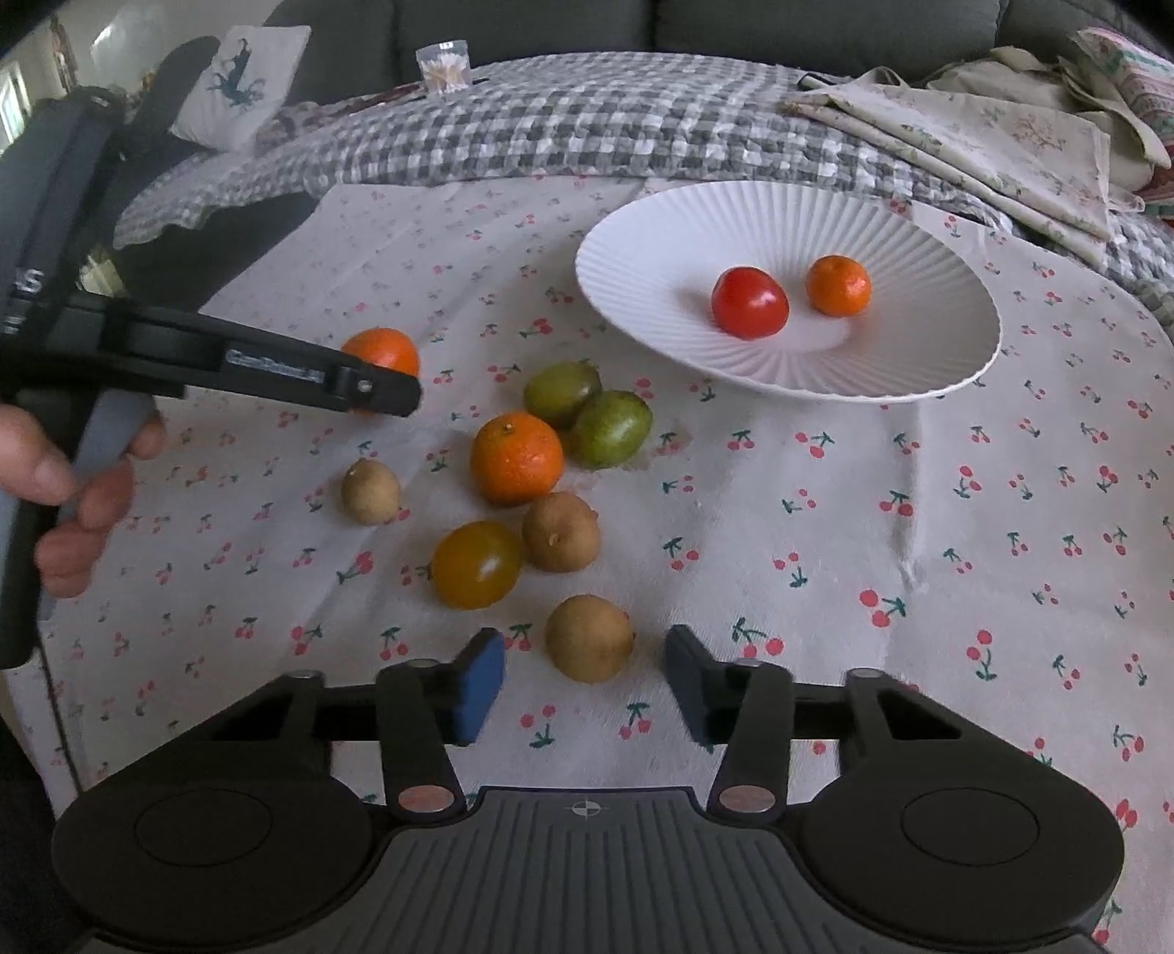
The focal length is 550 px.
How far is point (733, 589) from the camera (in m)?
0.178
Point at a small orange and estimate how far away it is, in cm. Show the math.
Location: (515, 461)
Opposite edges: (472, 474), (559, 441)
Span in pixels = sqrt((559 - 472)^2 + (474 - 441)^2) = 93 px
Actual span ≈ 3.6 cm
Distance = focal length * actual span / span in pixels = 550 * 3.6 / 93 = 21.3 cm
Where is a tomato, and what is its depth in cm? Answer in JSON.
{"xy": [748, 303], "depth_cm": 23.3}
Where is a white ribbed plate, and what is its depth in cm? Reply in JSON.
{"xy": [650, 263], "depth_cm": 27.0}
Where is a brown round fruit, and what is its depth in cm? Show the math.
Location: (588, 634)
Opposite edges: (549, 617), (626, 661)
Span in pixels = sqrt((626 - 549)^2 + (661 - 617)^2) = 89 px
Actual span ≈ 2.7 cm
Distance = focal length * actual span / span in pixels = 550 * 2.7 / 89 = 16.7 cm
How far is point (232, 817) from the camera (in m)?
0.046
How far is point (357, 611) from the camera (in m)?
0.193
